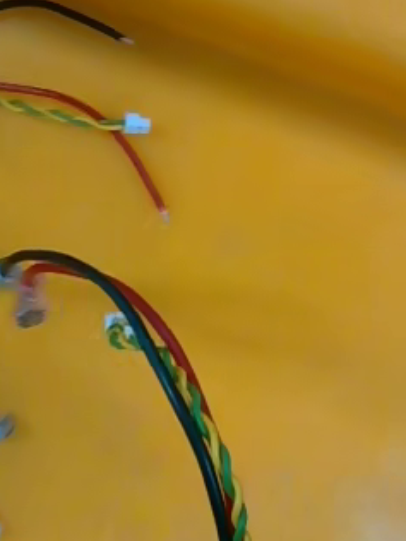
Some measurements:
### Distance of the spot at pixel (312, 416) from the lens?
Approximately 18.6 cm.

### distance from camera to the spot at pixel (11, 255)?
Approximately 17.8 cm.

### Distance of the spot at pixel (4, 485) from the lens?
Approximately 19.7 cm.

